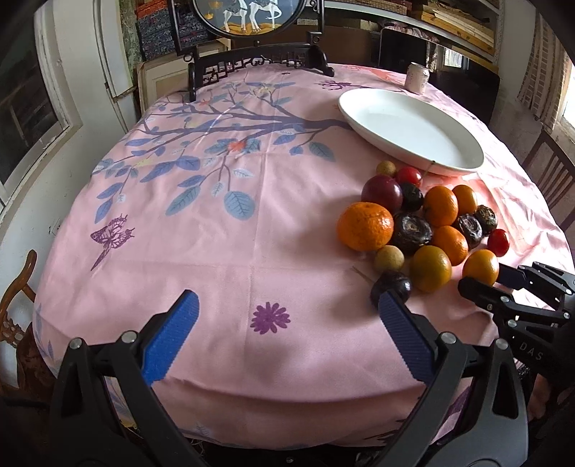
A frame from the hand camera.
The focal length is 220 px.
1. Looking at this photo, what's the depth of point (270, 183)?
22.7 cm.
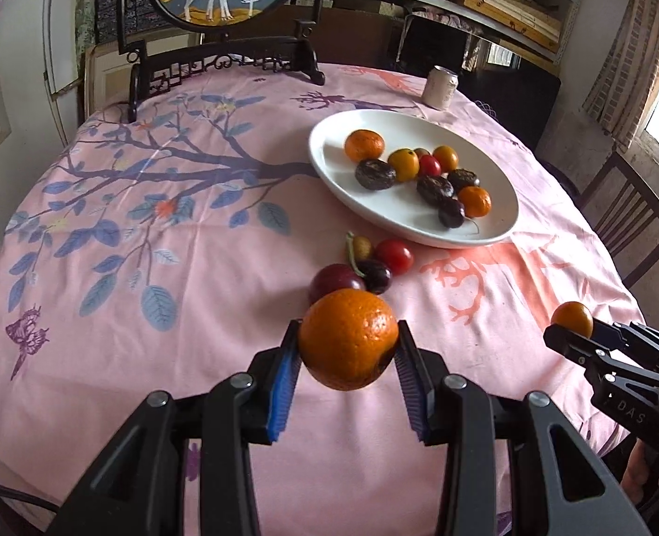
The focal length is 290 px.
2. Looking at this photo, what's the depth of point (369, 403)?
16.8 cm.
